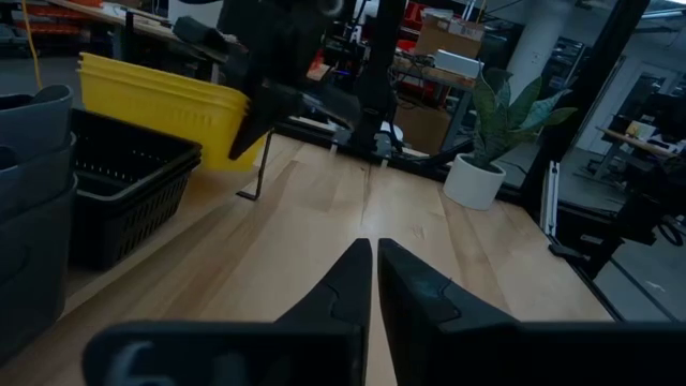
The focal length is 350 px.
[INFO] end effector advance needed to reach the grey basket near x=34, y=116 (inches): 1.9
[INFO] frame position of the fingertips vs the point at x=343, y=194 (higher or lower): lower
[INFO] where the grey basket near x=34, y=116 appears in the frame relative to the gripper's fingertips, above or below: above
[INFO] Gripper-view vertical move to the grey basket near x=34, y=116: up
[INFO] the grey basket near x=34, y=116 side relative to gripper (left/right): left
